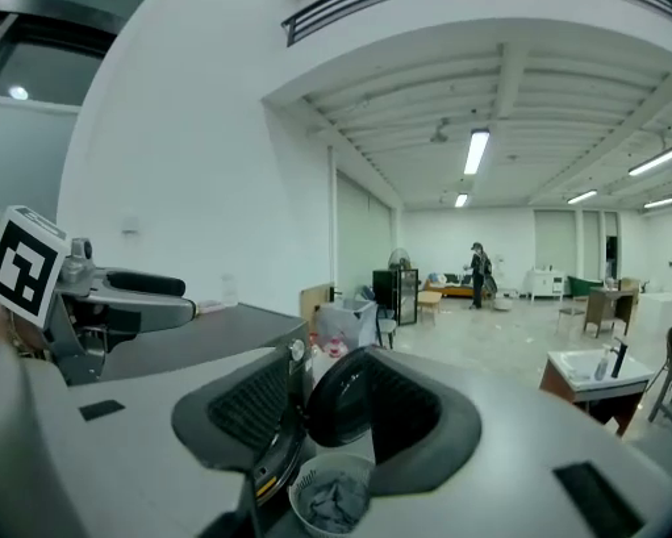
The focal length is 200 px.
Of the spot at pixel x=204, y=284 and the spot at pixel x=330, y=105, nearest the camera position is the spot at pixel x=204, y=284.
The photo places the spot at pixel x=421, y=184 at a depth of 4.04 m.
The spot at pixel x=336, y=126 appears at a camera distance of 2.10 m.
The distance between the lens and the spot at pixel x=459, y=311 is 4.20 m.
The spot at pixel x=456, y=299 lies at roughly 5.31 m from the camera.
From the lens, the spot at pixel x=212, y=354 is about 0.37 m away.
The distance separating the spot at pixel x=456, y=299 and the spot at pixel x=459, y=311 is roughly 1.29 m.
